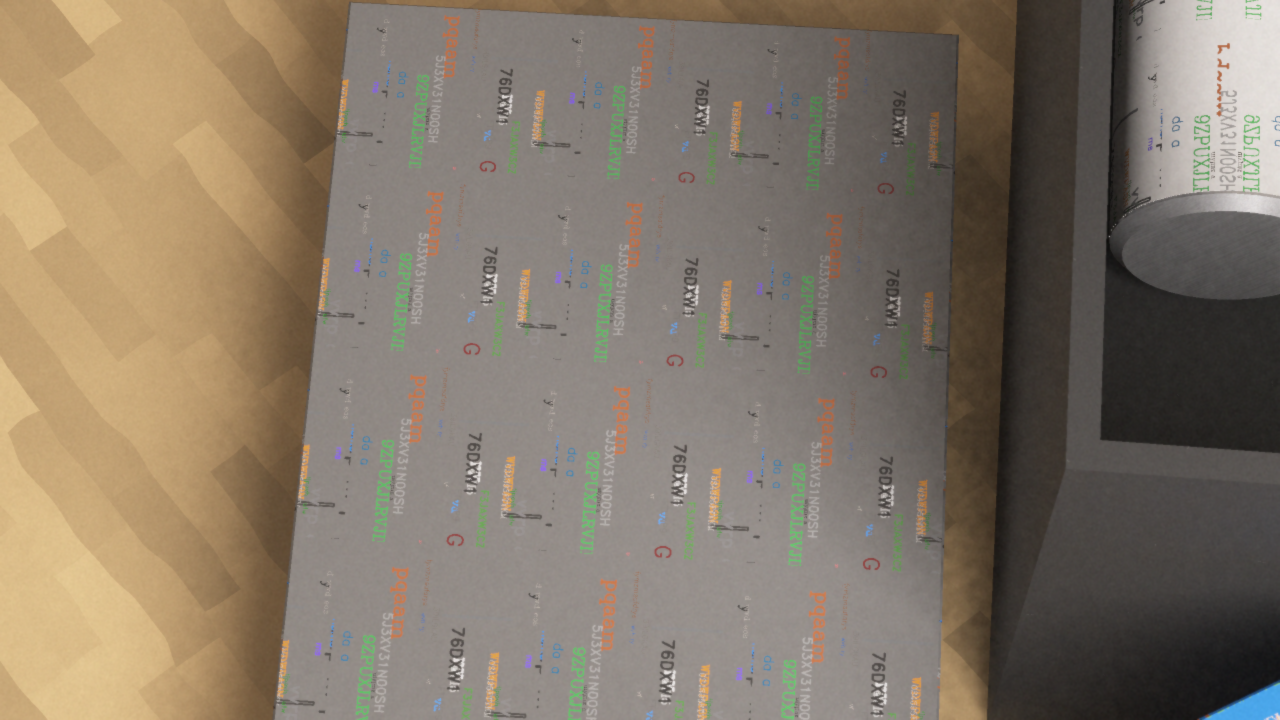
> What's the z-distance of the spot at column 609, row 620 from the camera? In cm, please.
Around 104.2 centimetres.
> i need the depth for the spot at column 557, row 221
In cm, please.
Around 109.3 centimetres.
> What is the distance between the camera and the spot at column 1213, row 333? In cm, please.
Around 113.6 centimetres.
